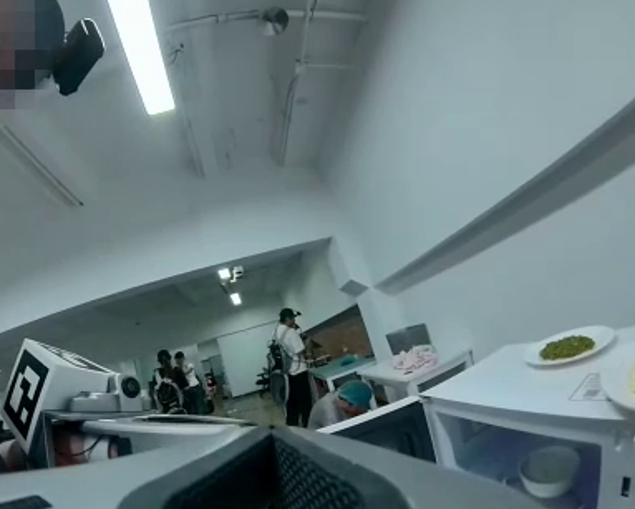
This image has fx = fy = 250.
Of the point at (246, 80) and the point at (237, 403), the one with the larger depth is the point at (237, 403).
Between the point at (441, 440) and the point at (315, 133), the one that comes first in depth is the point at (441, 440).
The depth at the point at (471, 163) is 1.28 metres.
The distance separating the point at (451, 286) and the point at (471, 163) is roughly 0.88 metres.
Along the camera's viewing axis, the point at (121, 193) is 2.43 metres out.
The point at (451, 286) is at a depth of 1.76 metres.
